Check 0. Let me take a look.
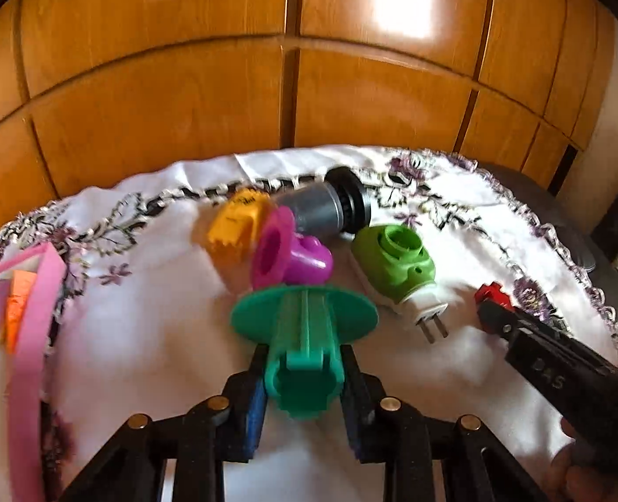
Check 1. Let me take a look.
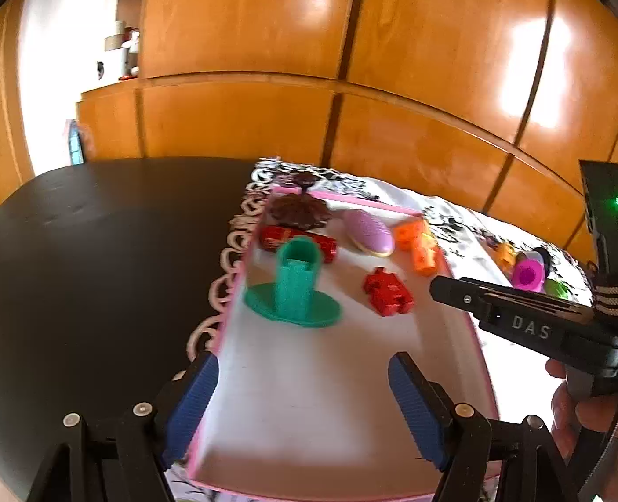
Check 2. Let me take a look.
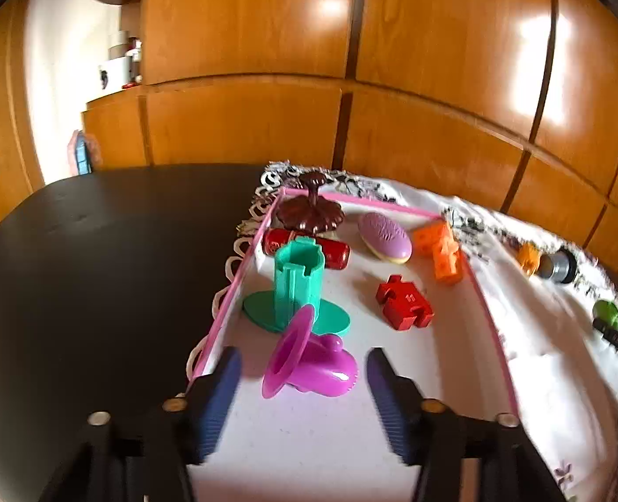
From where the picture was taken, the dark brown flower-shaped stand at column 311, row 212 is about 25 cm away.
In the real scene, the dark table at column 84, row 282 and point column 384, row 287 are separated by 28 cm, point to point.
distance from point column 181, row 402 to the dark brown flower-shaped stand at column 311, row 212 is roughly 20 cm
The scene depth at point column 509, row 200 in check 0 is 34 cm.
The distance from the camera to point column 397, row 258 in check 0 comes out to 16 cm.
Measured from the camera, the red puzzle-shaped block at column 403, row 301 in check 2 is 19 cm away.
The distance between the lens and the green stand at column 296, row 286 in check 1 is 18 cm.
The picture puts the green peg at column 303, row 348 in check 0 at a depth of 9 cm.
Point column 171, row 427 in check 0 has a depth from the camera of 6 cm.
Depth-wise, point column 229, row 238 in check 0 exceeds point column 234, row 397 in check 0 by 10 cm.
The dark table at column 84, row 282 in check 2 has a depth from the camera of 20 cm.
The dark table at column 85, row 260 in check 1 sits 22 cm from the camera.
